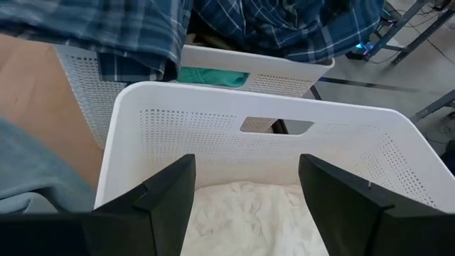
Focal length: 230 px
Check the distance from my fingertips to the white garment located at (245,209). Tell me briefly.
=> Looks like 21.2 centimetres.
